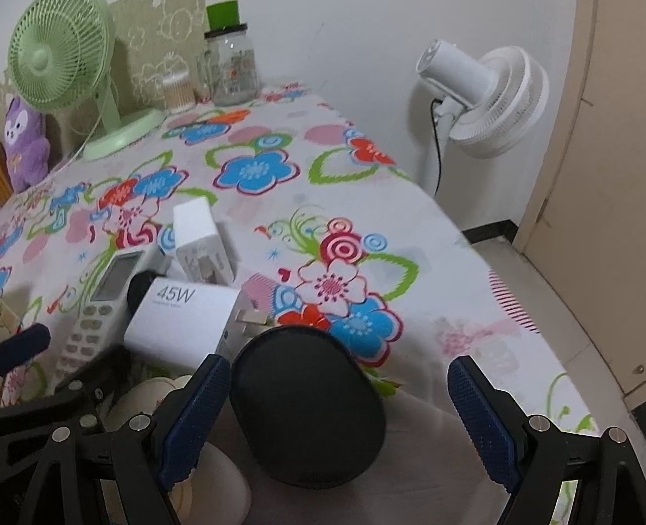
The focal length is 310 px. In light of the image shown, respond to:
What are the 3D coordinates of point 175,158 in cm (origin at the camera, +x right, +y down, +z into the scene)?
(-17.5, -12.4, 32.1)

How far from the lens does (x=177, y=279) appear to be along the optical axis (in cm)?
18.5

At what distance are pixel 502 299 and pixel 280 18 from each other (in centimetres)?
62.6

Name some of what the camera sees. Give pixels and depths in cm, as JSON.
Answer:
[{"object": "black oval case", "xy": [309, 403], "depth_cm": 10.8}, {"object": "white floor fan", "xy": [486, 94], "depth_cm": 48.3}]

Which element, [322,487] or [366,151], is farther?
[366,151]

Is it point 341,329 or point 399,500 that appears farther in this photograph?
point 341,329

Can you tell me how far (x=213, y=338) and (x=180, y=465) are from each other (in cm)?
6.6

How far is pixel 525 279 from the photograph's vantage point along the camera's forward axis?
40.91 inches

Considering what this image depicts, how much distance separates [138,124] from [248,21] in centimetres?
29.1

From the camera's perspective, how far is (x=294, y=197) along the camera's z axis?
23.6cm

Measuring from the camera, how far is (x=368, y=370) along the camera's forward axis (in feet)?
0.443

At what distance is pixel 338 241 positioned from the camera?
197 millimetres

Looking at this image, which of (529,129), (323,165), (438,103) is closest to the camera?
(323,165)

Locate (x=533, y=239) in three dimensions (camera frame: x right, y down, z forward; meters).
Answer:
(0.853, -0.105, 1.041)

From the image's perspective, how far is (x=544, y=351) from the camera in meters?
0.129

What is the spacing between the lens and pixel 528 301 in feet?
3.188

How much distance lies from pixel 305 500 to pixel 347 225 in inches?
6.54

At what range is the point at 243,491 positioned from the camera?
90mm
